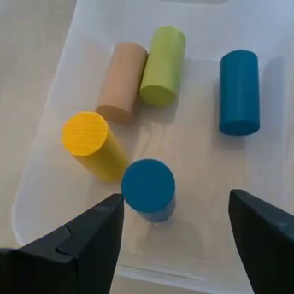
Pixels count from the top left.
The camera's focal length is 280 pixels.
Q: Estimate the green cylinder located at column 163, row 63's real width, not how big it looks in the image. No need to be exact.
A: Maybe 3 cm.
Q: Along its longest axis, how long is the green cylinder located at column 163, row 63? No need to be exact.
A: Roughly 7 cm at its longest.
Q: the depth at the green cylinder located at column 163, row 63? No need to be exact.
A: I'd estimate 21 cm.
